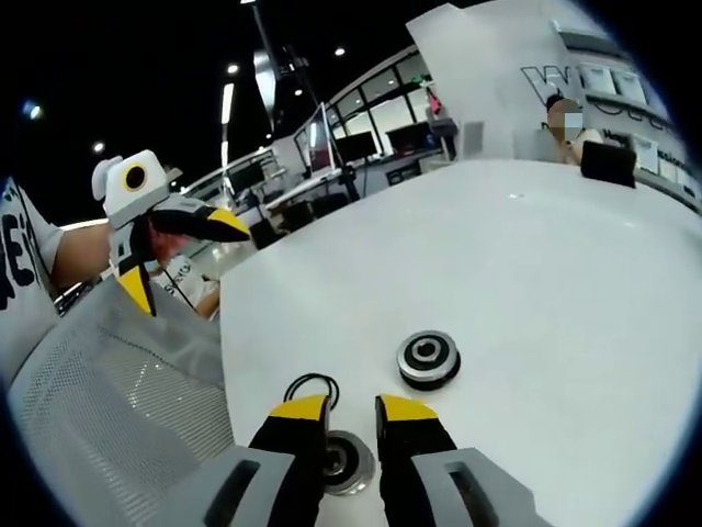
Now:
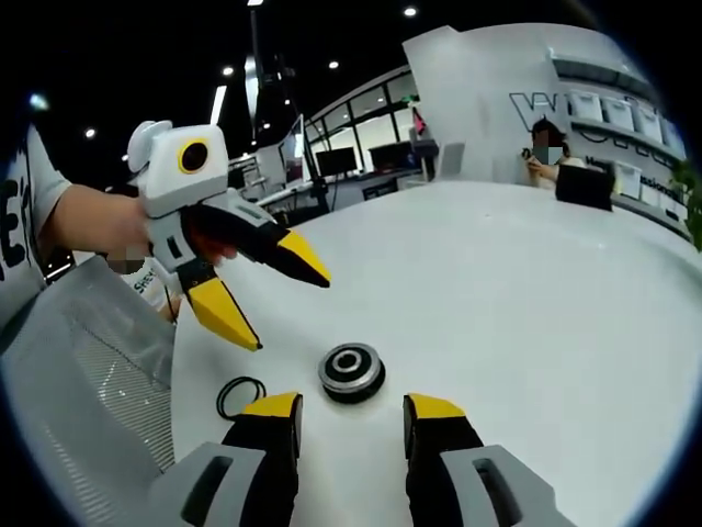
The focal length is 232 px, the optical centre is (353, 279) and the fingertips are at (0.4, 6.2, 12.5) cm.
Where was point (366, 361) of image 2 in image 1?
[445, 350]
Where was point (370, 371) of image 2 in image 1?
[448, 360]
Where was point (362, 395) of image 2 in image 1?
[439, 383]
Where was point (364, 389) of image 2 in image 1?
[441, 377]
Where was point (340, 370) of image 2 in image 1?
[420, 359]
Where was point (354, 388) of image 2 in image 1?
[433, 376]
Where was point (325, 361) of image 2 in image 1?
[403, 350]
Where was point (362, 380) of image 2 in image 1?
[441, 368]
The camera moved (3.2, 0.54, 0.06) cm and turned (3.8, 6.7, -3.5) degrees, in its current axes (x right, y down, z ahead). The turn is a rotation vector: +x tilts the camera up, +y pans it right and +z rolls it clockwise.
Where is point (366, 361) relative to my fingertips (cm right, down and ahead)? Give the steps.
Match in image 1: (445, 350)
Lens distortion: too large to triangulate
Depth ≈ 14.5 cm
Right of the camera ≈ 0.9 cm
Down from the camera ≈ 5.4 cm
From the fingertips = (right, down, depth) - fingertips = (0.9, 5.4, 14.5) - (0.4, 6.2, 12.5) = (0.5, -0.8, 2.0) cm
Between the fingers? no
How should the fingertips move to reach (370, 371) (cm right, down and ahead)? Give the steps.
Match in image 1: (448, 360)
Lens distortion: too large to triangulate
Depth ≈ 13.8 cm
Right of the camera ≈ 1.1 cm
Down from the camera ≈ 5.8 cm
From the fingertips = (right, down, depth) - fingertips = (1.1, 5.8, 13.8) - (0.4, 6.2, 12.5) = (0.7, -0.4, 1.3) cm
Between the fingers? maybe
